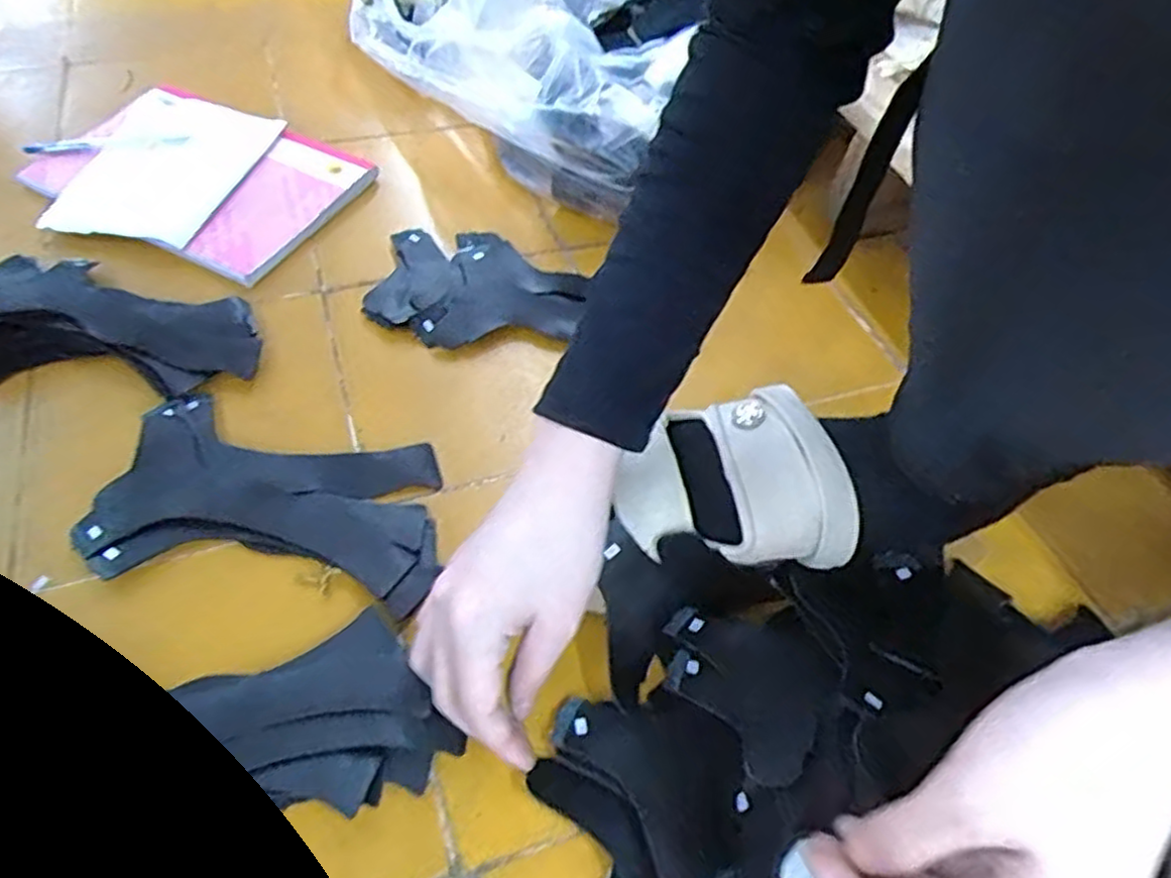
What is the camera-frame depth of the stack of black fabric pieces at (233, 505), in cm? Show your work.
Edges: (76, 523), (439, 573)
Real size across the line of sight ~ 22.3 cm
Apparent size = sqrt((439 - 76)**2 + (573 - 523)**2) = 366 px
Focal length ~ 720 px
Distance = focal length * real size / apparent size = 720 * 22.3 / 366 = 43.9 cm
